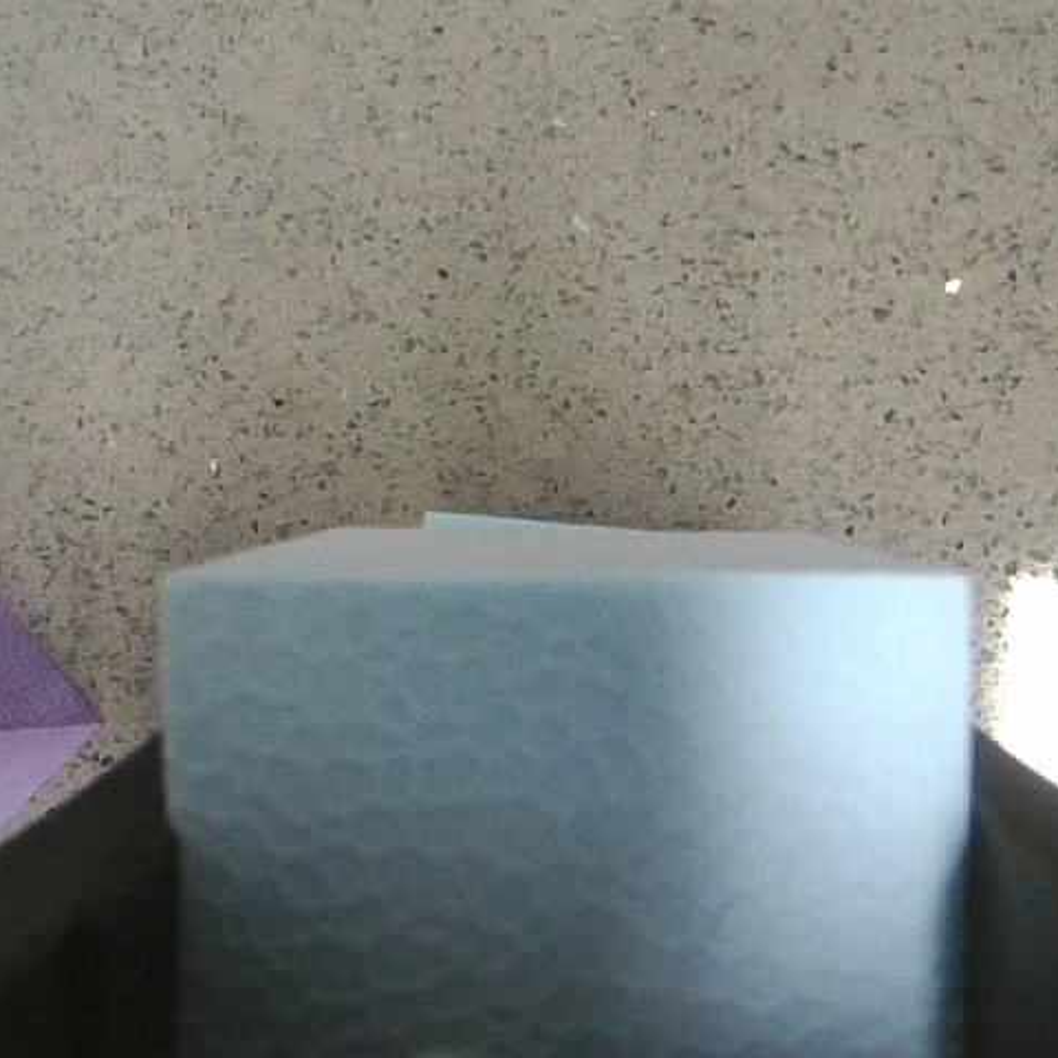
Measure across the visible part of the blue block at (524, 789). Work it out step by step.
Physical size ≈ 6.0 cm
Endpoints: (168, 789), (968, 789)
Size in pixels = 968 - 168 = 800 px
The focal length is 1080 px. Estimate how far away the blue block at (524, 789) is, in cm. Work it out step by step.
Distance from the camera = focal length * physical size / size in pixels = 1080 * 6.0 / 800 = 8.1 cm
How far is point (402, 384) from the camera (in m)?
0.235
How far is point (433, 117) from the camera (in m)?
0.246
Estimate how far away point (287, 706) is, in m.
0.080
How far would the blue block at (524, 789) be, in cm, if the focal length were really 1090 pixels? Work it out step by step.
Distance from the camera = focal length * physical size / size in pixels = 1090 * 6.0 / 800 = 8.2 cm
